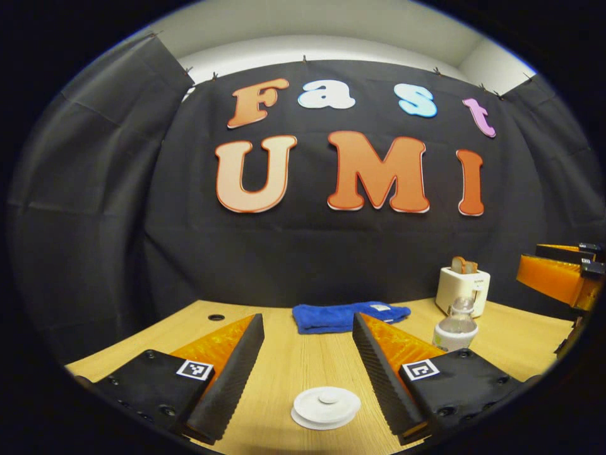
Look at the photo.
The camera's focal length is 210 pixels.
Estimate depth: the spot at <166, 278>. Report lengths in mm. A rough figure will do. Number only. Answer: 704
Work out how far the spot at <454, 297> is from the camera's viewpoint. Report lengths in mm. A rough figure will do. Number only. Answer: 451
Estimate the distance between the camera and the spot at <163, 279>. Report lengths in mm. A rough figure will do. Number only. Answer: 701
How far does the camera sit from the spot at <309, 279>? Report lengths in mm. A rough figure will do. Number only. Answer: 673
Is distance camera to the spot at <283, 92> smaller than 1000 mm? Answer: Yes
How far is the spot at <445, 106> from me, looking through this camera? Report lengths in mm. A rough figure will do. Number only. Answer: 600
